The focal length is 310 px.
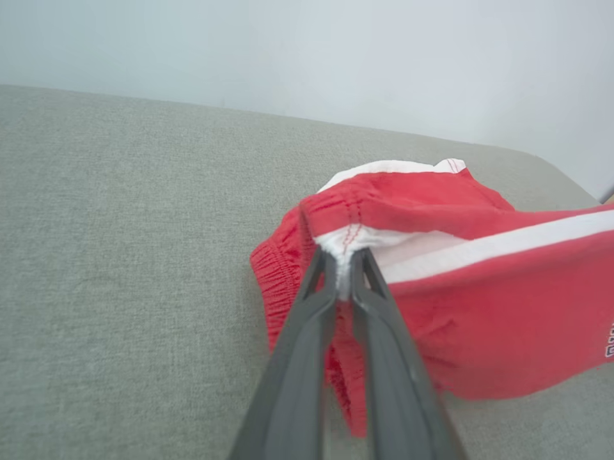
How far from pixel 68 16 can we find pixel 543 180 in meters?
0.74

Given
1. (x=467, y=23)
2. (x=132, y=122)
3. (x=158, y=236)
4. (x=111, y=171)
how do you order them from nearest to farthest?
(x=158, y=236), (x=111, y=171), (x=132, y=122), (x=467, y=23)

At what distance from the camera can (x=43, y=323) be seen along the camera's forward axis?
152mm

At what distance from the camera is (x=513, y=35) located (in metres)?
0.57

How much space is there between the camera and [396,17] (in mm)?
509

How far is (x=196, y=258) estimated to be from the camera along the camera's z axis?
0.649 ft

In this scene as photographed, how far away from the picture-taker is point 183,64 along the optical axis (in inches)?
19.13

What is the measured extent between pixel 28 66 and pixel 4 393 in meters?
0.49

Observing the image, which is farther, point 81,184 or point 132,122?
point 132,122

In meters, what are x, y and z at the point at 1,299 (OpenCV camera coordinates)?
(-0.151, 0.035, 0.155)

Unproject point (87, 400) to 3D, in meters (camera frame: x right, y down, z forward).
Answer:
(-0.097, 0.075, 0.135)

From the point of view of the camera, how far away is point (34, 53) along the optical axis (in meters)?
0.43

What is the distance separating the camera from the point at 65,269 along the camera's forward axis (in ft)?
0.57

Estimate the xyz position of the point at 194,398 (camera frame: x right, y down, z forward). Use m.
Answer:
(-0.054, 0.081, 0.146)

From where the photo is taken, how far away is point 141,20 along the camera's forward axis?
0.44m

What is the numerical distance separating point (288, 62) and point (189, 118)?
266mm

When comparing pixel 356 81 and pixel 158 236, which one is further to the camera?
pixel 356 81

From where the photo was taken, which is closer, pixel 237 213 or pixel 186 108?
pixel 237 213

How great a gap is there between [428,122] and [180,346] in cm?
66.4

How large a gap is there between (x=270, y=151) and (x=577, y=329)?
0.29 metres

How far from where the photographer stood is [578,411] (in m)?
0.20

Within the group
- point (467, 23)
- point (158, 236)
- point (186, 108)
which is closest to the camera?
point (158, 236)

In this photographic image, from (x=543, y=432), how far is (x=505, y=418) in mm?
30
